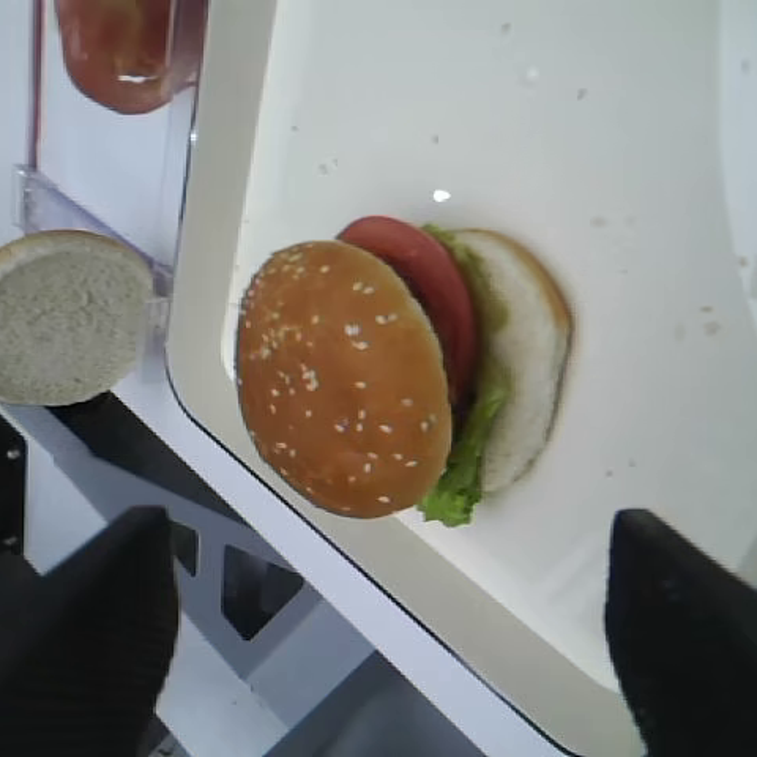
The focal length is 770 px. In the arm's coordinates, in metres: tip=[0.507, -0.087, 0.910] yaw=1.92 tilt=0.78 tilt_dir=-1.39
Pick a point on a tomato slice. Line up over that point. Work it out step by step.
Tomato slice: pixel (431, 275)
Spot straight below the gripper: (722, 388)
Gap right in the picture ≈ -0.073 m
Gap up in the picture ≈ 0.028 m
Picture right, in the arm's axes = (cos(yaw), sin(yaw)) = (cos(1.92), sin(1.92)) = (-0.342, 0.940)
Picture up, in the arm's axes = (-sin(yaw), cos(yaw)) = (-0.940, -0.342)
Move = gap right * picture right + gap up * picture up = -0.073 * (-0.342, 0.940) + 0.028 * (-0.940, -0.342) = (-0.001, -0.078) m
Goal = tip + move = (0.507, -0.087) + (-0.001, -0.078) = (0.506, -0.165) m
Distance to move = sqrt((-0.001)^2 + (-0.078)^2) = 0.078 m
Already lined up (within 0.02 m)? 0.078 >= 0.02, so no
